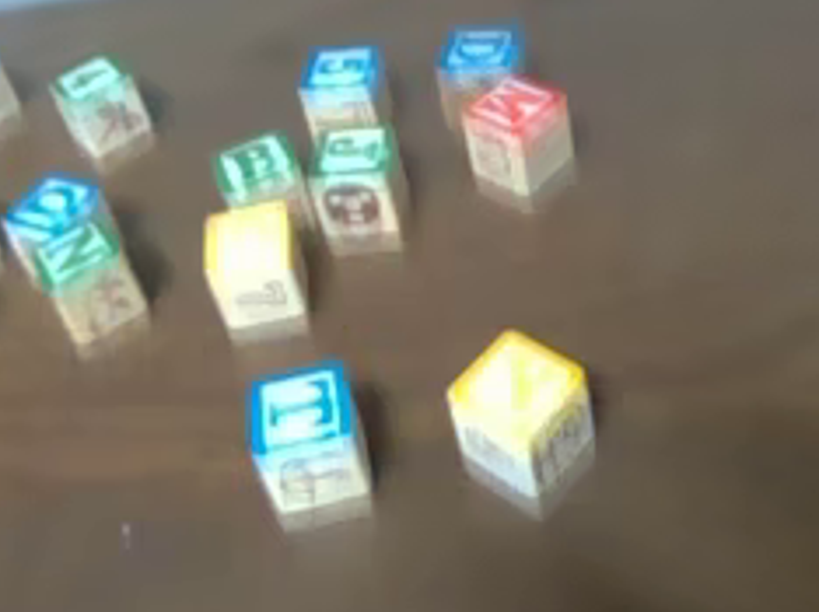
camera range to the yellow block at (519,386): 33 cm
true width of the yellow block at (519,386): 3 cm
